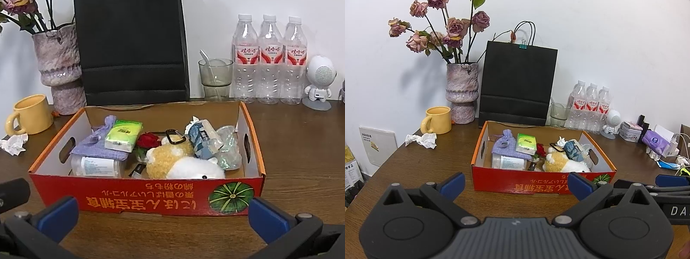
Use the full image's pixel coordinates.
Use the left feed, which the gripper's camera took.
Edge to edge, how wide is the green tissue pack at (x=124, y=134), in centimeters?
About 4.9 centimeters, judging by the image.
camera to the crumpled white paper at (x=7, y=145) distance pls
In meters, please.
The depth is 0.545 meters.
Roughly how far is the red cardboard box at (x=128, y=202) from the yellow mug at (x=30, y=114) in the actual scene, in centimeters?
About 39.9 centimeters.
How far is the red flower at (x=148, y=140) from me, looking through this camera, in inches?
Approximately 17.4 inches.
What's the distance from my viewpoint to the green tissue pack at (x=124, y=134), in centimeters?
About 42.1 centimeters.
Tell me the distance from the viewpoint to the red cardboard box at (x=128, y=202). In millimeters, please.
About 342 millimeters.
